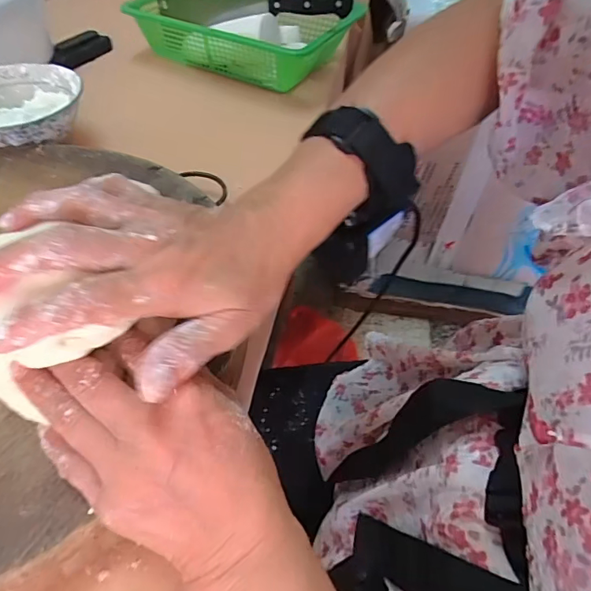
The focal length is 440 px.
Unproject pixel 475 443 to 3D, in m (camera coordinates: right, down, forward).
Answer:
(0.102, 0.085, 0.291)

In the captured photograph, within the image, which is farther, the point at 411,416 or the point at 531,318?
the point at 411,416

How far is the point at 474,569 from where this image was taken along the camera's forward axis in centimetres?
25.7

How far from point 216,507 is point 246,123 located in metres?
0.505

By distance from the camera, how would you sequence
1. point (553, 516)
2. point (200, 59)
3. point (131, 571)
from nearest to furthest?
1. point (553, 516)
2. point (131, 571)
3. point (200, 59)

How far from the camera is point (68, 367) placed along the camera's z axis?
207 millimetres

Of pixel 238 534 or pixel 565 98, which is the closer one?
pixel 238 534

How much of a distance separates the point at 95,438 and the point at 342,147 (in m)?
0.192

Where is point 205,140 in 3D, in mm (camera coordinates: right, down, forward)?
(-128, -221, 598)

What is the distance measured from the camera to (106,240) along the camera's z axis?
0.192 meters

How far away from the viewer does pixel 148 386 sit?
0.582ft

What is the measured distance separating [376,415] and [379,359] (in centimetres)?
12.1

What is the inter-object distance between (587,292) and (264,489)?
16.6cm

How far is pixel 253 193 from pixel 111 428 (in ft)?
0.458

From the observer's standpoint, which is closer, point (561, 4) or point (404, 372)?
point (561, 4)

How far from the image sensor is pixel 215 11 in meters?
0.601

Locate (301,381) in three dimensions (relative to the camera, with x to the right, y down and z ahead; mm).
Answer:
(2, 92, 509)

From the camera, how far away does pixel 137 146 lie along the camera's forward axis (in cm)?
59.3

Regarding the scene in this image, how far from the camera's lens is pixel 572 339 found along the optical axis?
0.701 ft

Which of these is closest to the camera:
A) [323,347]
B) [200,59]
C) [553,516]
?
[553,516]

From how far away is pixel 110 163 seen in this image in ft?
1.255

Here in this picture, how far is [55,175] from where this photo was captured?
368 millimetres

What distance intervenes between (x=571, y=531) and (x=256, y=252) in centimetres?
16.3
